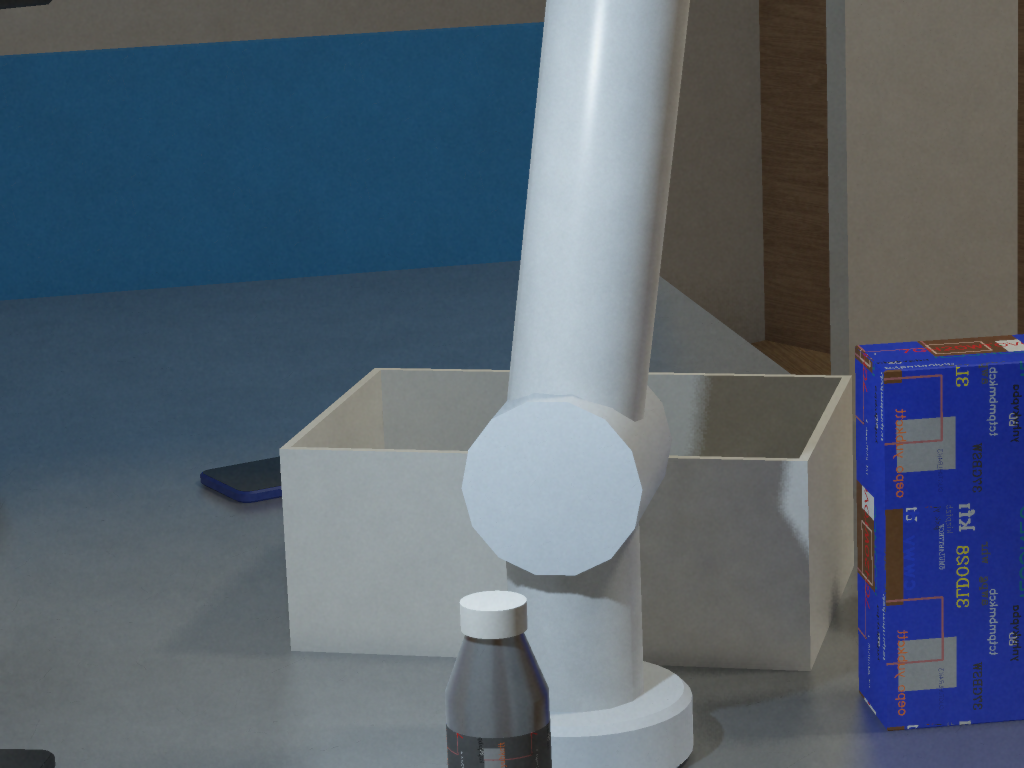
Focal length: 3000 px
The surface at column 902, row 72 — depth?
around 4.10 meters
If you stretched a string from the surface at column 671, row 698 straight to the bottle near column 497, row 689, how long would it be?
around 0.21 meters
What distance separates the bottle near column 497, row 689 from the camera?
around 1.33 meters
What's the camera's distance to the surface at column 468, row 441?
around 1.88 meters
Let me know the depth of the surface at column 322, row 601.
around 1.71 meters
Which is closest to the camera between the surface at column 657, row 363 and the surface at column 893, row 564?
the surface at column 893, row 564
